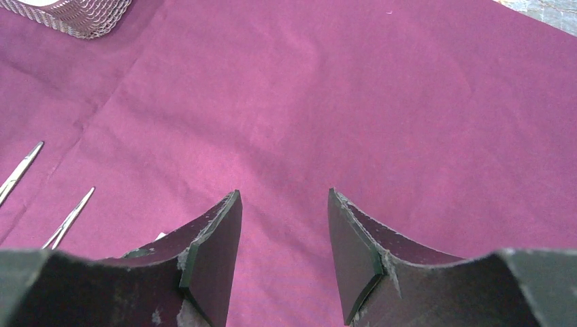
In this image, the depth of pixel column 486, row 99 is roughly 0.28 meters.
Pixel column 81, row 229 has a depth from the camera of 0.27 meters.
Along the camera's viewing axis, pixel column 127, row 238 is 0.26 meters out.
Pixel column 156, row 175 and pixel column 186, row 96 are 0.08 meters apart.
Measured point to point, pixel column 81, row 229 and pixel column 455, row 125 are 0.36 meters apart.
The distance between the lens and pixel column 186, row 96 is 0.29 meters.
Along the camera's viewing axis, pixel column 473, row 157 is 0.27 meters out.
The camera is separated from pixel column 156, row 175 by 0.27 meters.
